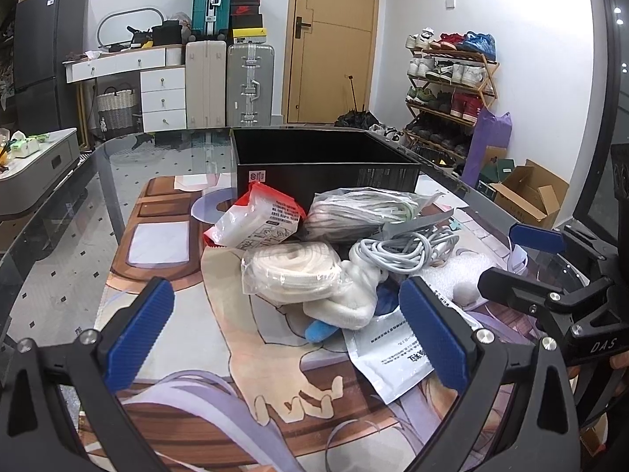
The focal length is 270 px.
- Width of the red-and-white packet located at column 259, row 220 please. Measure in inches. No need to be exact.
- Approximately 2in.
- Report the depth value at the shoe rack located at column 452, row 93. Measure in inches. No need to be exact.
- It's roughly 59in from the lens.
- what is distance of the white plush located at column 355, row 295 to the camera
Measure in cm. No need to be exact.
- I'd estimate 15cm.
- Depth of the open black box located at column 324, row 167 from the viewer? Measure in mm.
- Depth: 222mm.
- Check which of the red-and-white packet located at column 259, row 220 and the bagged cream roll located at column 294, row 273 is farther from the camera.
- Looks like the red-and-white packet.
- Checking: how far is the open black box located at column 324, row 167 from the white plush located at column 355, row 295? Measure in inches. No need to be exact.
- It's about 4in.
